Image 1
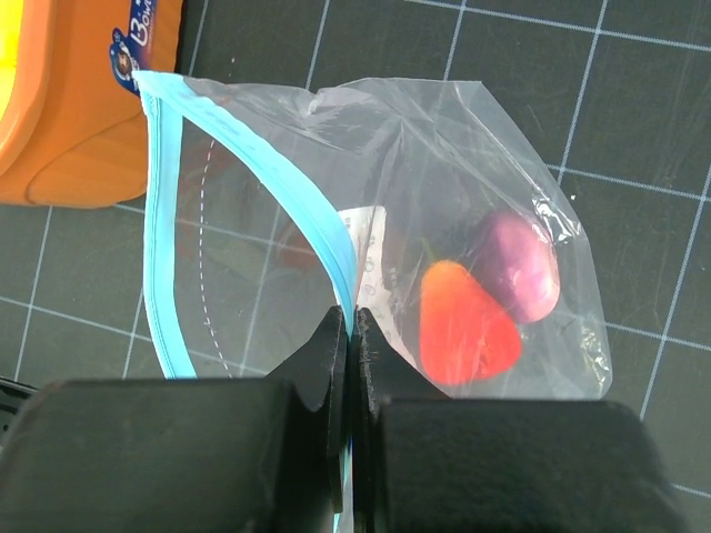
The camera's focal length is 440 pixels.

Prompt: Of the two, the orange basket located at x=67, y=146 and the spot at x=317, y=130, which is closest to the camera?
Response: orange basket located at x=67, y=146

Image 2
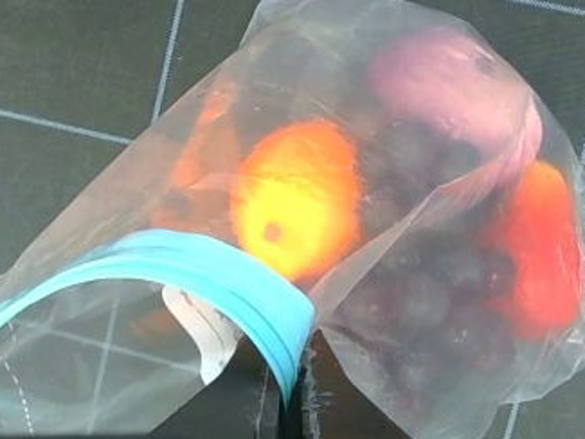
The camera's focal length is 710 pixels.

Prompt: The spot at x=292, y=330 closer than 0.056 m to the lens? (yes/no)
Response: no

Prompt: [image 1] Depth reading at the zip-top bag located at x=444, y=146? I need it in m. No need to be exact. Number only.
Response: 0.36

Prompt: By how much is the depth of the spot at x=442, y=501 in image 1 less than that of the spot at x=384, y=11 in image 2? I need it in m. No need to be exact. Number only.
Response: 0.32

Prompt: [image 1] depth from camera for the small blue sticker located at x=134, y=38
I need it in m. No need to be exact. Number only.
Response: 0.29

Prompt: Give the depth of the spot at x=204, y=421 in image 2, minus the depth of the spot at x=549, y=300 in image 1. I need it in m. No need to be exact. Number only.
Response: -0.26

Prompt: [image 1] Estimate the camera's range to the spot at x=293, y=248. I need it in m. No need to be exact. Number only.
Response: 0.39

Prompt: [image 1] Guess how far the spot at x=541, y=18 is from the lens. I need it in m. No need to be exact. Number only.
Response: 0.34

